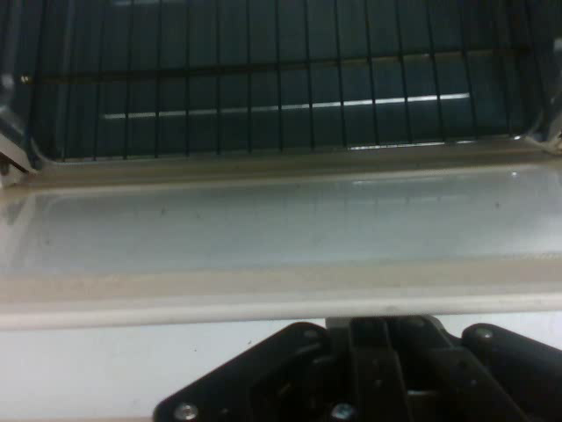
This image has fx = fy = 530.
Input: Distance of the point at x=427, y=232 from the lens? No need to be exact. Answer in a sentence.
Output: The depth of the point at x=427, y=232 is 0.40 m.
Input: Camera-to-rack located at x=281, y=97 range? No need to be exact. Answer in a sentence.
Output: The camera sees the rack located at x=281, y=97 at a depth of 0.41 m.
Input: I need the actual distance from the rack located at x=281, y=97 to the point at x=242, y=173, not the on-screen one. No need to be exact. Answer in a sentence.
Output: The segment joining the rack located at x=281, y=97 and the point at x=242, y=173 has a length of 0.07 m.
Input: What is the depth value of the point at x=198, y=101? No need to be exact. Answer in a sentence.
Output: The distance between the lens and the point at x=198, y=101 is 0.42 m.
